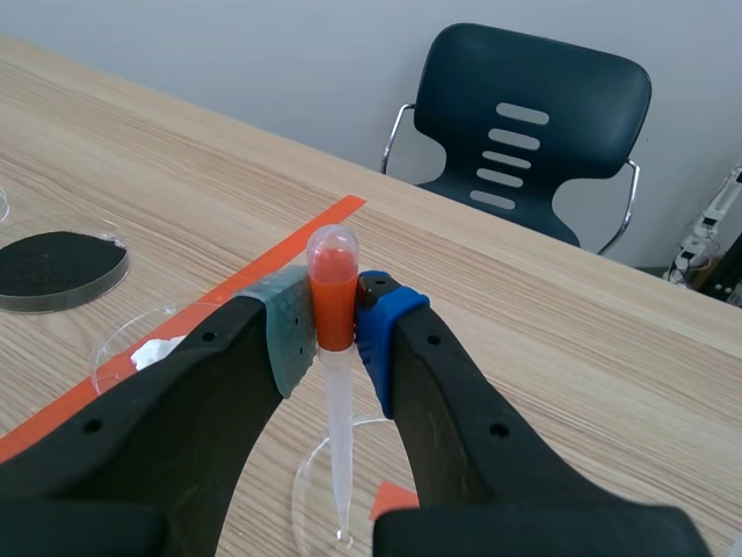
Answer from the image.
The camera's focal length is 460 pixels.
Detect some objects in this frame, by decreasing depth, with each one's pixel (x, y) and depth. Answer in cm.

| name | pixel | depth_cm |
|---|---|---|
| dark blue chair | [516, 117] | 94.0 |
| black filled petri dish | [56, 262] | 29.3 |
| clear petri dish | [111, 363] | 24.2 |
| white crumpled tissue | [153, 351] | 23.8 |
| clear petri dish | [379, 456] | 22.5 |
| orange tape strip | [41, 424] | 21.1 |

